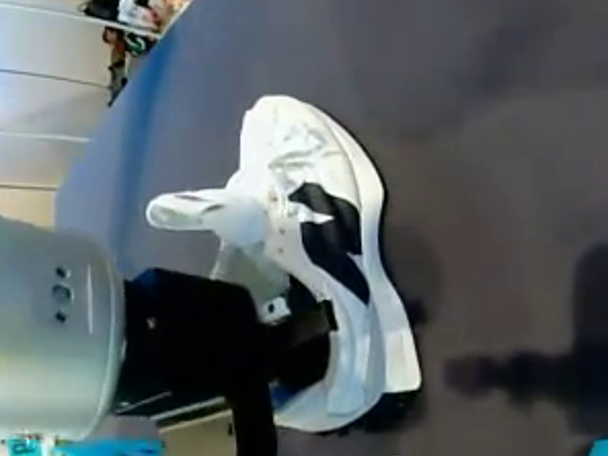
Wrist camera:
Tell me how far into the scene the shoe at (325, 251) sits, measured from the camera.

11.8 in

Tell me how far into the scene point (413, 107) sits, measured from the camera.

13.4 in

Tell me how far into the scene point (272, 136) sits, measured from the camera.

13.5 in

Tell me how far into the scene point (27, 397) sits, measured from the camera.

4.8 in

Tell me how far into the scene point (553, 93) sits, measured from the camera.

10.2 in

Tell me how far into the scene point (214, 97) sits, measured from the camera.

21.2 in

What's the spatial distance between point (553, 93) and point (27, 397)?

13.6 in

